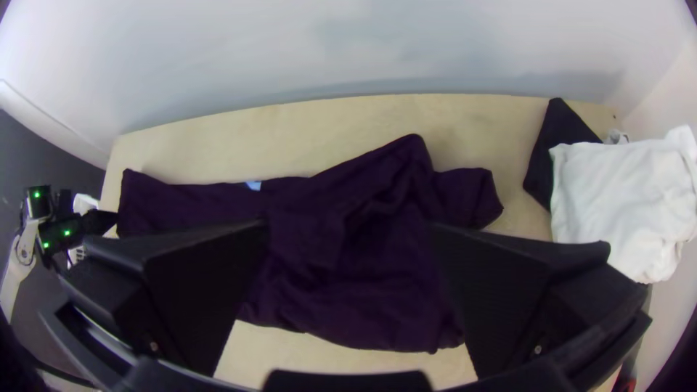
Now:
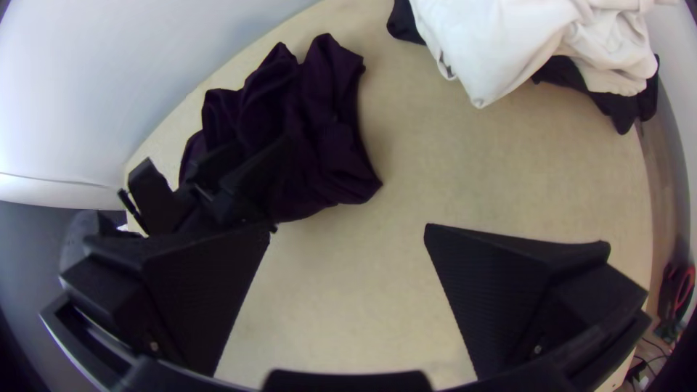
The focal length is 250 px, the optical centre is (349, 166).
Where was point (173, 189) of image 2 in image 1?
hidden
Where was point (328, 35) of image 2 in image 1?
[491, 175]
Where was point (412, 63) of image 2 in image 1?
[526, 219]
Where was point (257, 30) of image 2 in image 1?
[354, 78]
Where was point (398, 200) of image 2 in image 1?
hidden
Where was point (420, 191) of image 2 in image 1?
hidden
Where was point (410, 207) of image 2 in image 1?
hidden
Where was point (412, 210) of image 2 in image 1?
hidden
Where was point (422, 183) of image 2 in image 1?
hidden
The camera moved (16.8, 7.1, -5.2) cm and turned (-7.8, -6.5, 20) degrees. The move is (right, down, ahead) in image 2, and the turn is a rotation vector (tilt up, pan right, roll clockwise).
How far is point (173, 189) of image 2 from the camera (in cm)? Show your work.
Match in image 1: hidden, so can't triangulate
Estimated depth ≈ 43.4 cm
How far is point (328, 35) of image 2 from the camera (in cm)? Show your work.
Match in image 1: (491, 175)
Lens distortion: too large to triangulate
Estimated depth ≈ 24.0 cm
